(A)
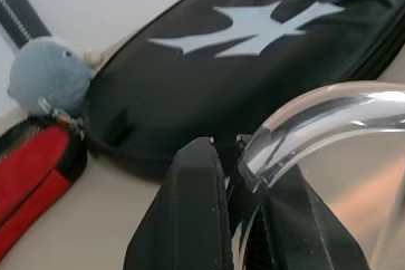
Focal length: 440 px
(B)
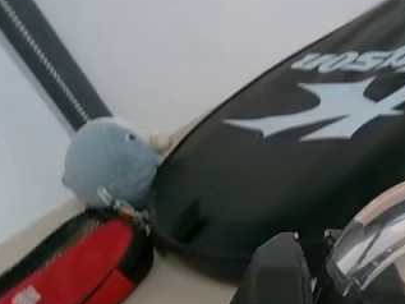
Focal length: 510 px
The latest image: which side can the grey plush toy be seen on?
Left.
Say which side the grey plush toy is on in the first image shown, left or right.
Left.
